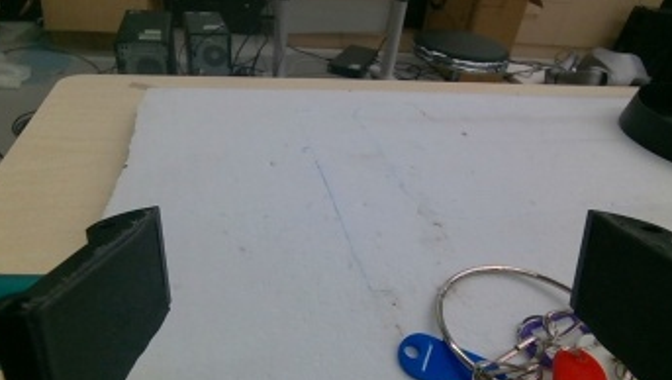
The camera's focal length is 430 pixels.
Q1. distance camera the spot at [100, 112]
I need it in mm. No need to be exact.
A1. 381 mm

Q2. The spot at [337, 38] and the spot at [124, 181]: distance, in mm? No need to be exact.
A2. 2535 mm

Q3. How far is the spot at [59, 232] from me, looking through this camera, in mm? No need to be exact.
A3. 250 mm

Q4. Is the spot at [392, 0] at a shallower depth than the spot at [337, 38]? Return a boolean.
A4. True

